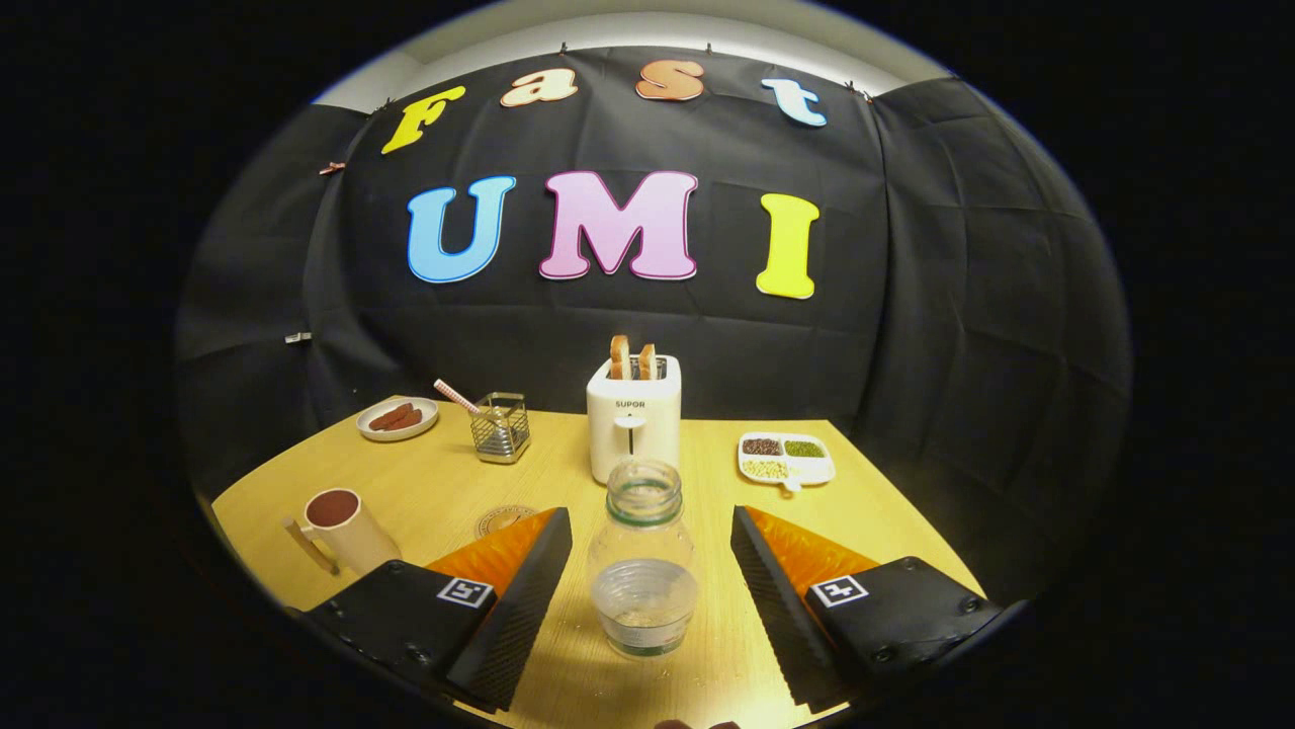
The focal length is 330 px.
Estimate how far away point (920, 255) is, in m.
0.634
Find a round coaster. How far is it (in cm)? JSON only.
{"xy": [501, 517], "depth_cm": 34.4}
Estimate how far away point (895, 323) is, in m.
0.720
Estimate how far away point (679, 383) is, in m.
0.432
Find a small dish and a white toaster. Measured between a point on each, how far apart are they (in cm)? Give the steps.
Small dish: pixel (384, 436), depth ≈ 47.9 cm
White toaster: pixel (631, 406), depth ≈ 40.2 cm
Gap in the image plane ≈ 50.7 cm
Depth gap = 47.9 - 40.2 = 7.7 cm
Total distance = sqrt(gap in the image plane^2 + depth gap^2) = sqrt(50.7^2 + 7.7^2) = 51.3 cm
